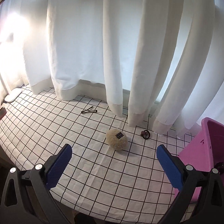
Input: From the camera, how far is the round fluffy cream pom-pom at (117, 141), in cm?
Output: 31.8 cm from the camera.
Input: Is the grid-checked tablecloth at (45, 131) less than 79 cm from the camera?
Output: yes
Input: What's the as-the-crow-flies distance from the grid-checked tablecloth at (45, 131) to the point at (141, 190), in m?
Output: Roughly 0.409 m in a straight line.
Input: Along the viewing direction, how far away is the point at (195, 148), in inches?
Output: 8.9 in, roughly.
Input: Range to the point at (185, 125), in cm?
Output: I'd say 34.2 cm.
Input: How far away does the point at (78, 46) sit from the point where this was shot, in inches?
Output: The depth is 13.8 in.
